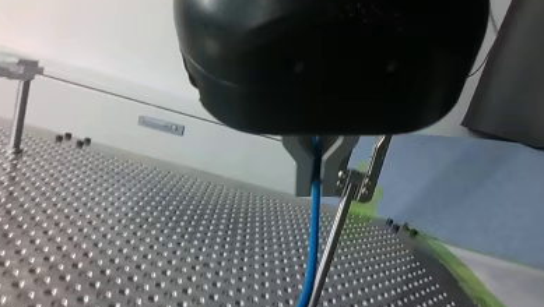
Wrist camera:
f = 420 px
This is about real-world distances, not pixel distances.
Say how far the spot at (98, 232) is from the spot at (155, 103).
800 mm
i need the depth for the spot at (98, 232)
368 mm
please estimate depth for the spot at (174, 83)
1364 mm
Estimate depth: the spot at (153, 250).
362 mm
For my depth test, please say which of the spot at (260, 304) and the spot at (133, 222) is the farther object.
The spot at (133, 222)
Tell me the distance from the camera to the spot at (46, 179).
458 mm
Depth reading at the spot at (155, 103)?
1127 mm
how far apart the spot at (153, 250) and the spot at (260, 304)
107 mm
